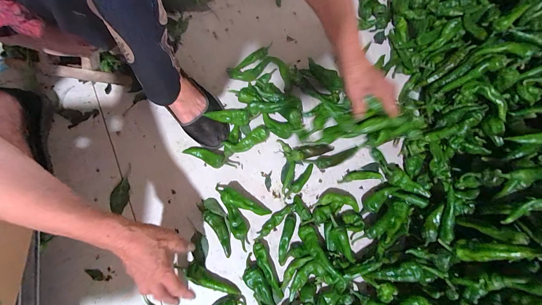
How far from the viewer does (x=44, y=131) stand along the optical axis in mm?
502

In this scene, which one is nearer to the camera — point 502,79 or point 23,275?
point 23,275

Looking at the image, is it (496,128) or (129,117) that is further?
(129,117)

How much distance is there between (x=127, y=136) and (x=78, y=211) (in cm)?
27.1

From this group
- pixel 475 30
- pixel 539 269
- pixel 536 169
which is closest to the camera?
pixel 539 269

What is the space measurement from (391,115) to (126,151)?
534 millimetres

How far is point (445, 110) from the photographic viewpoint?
0.49 m

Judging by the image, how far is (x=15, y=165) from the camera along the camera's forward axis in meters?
0.25

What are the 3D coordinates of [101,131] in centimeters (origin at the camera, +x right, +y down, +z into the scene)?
(-36.1, -4.5, 52.3)

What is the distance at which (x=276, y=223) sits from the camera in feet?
1.53

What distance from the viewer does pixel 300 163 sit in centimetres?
50.3

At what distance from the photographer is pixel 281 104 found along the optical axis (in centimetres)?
49.4

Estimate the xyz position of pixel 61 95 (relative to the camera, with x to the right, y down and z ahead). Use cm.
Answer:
(-46.6, -12.6, 54.6)

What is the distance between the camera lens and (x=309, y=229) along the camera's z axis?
1.451ft

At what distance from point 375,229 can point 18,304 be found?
55.5 centimetres

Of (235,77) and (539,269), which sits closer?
(539,269)

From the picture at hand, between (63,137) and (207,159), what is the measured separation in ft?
1.05

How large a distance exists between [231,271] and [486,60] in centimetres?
61.3

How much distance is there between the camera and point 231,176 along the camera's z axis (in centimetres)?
49.7

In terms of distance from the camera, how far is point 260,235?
1.481 feet

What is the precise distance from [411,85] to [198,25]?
516 mm

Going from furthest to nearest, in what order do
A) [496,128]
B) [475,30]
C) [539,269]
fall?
[475,30] → [496,128] → [539,269]

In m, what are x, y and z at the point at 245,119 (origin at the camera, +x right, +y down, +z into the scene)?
(-0.051, -0.067, 0.498)
